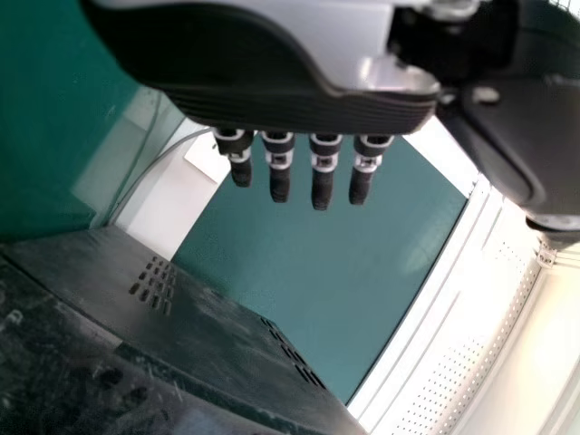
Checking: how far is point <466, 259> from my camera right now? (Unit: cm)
Approximately 64.8 cm
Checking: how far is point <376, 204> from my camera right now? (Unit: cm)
Approximately 59.6 cm
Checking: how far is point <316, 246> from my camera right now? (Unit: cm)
Approximately 56.8 cm
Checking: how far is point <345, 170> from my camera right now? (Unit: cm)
Approximately 57.5 cm
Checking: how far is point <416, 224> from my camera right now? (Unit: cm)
Approximately 62.4 cm
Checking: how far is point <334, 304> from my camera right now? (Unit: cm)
Approximately 58.4 cm
